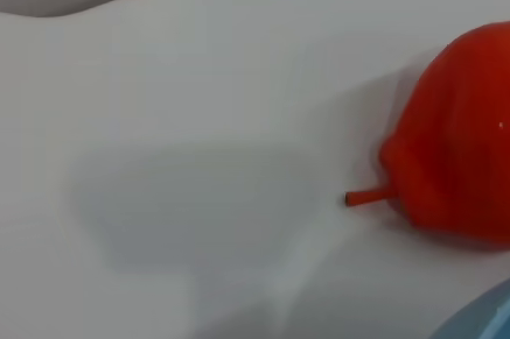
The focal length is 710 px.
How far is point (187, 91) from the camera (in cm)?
32.0
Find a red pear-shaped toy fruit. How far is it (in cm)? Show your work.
Location: (473, 156)
Edges: (456, 40), (456, 233)
Size in pixels = 233 − 40 = 193 px
Physical size ≈ 7.2 cm
Distance from the camera = focal length × physical size ÷ size in pixels = 710 × 7.2 ÷ 193 = 26.5 cm
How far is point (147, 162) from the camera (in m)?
0.306
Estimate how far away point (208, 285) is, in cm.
28.3
